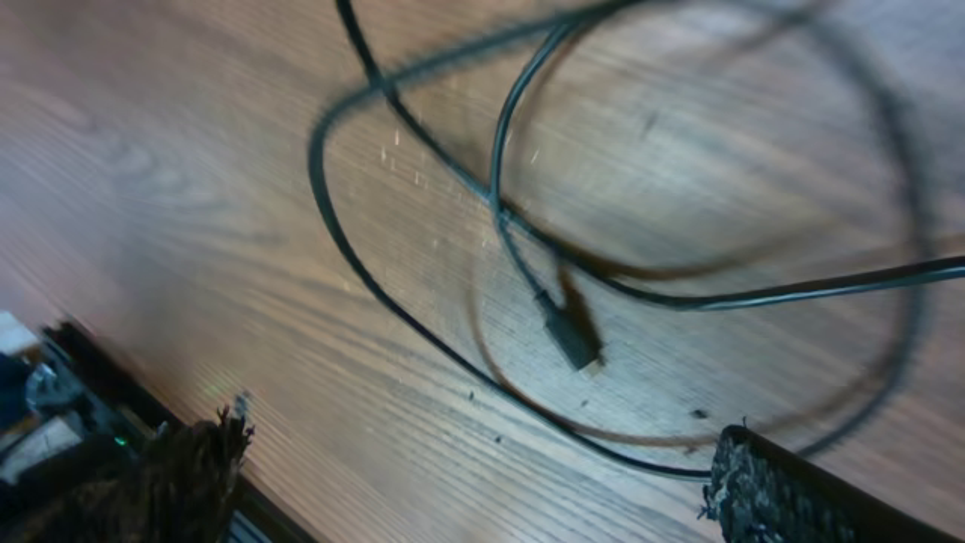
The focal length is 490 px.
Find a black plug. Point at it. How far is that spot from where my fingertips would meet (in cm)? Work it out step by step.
Where the fingertips would meet: at (477, 448), depth: about 9.5 cm
Black plug: at (575, 344), depth: about 19.8 cm
Ahead = object depth - fingertip depth = 19.8 - 9.5 = 10.3 cm
Right of the fingertips: about 3.9 cm
Down from the fingertips: about -0.4 cm
Distance = sqrt(ahead^2 + right^2 + down^2) = sqrt(10.3^2 + 3.9^2 + (-0.4)^2) = 11.0 cm
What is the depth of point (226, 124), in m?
0.263
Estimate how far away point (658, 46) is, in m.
0.157
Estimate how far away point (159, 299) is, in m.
0.348
